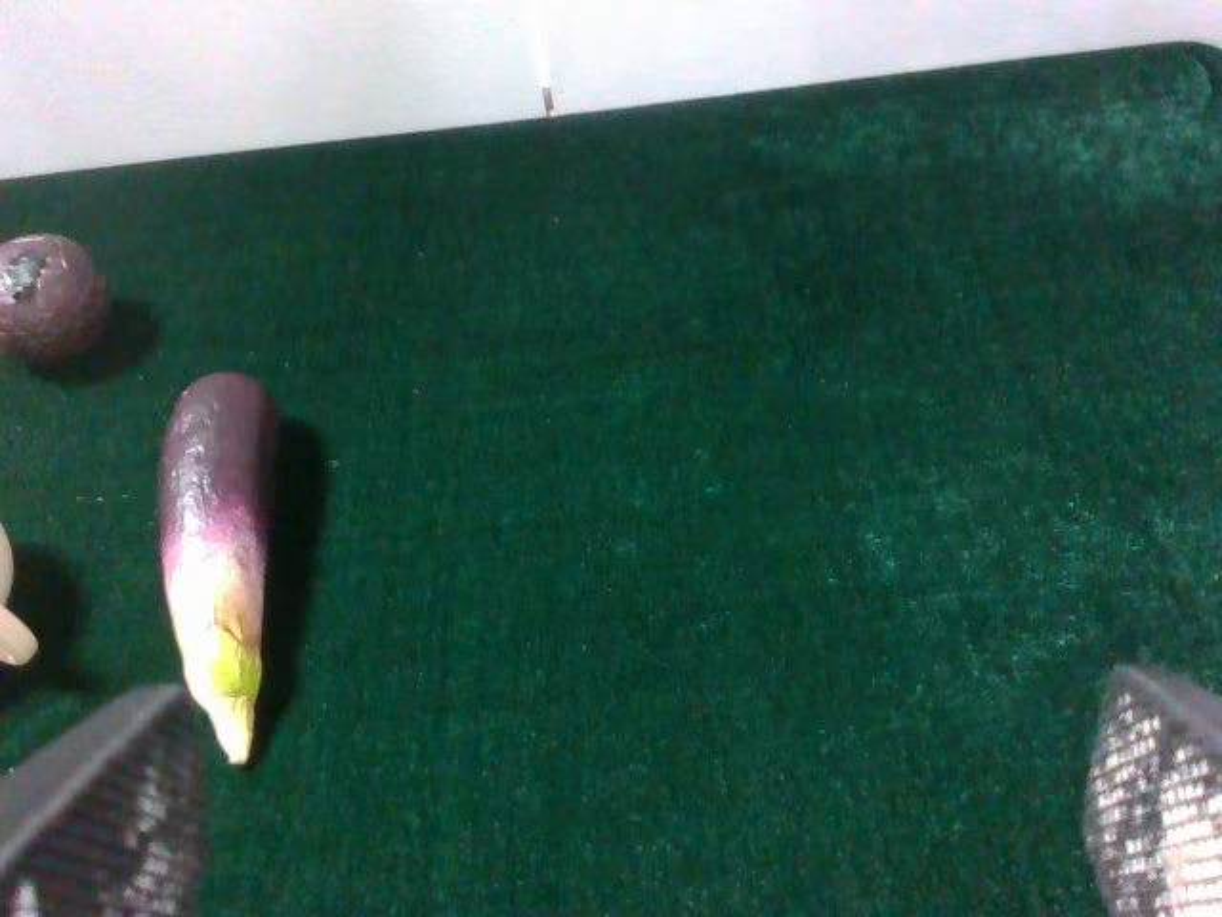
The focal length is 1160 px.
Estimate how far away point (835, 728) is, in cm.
40.9
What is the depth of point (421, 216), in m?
0.62
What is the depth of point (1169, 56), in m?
0.65
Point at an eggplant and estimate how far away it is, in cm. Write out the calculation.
Pixel: (216, 554)
Opposite edges: (161, 565), (267, 570)
Span in the image = √((267 - 161)² + (570 - 565)²) = 106 px
True span ≈ 3.9 cm
Depth = focal length × true span / span in the image = 1160 × 3.9 / 106 = 42.7 cm
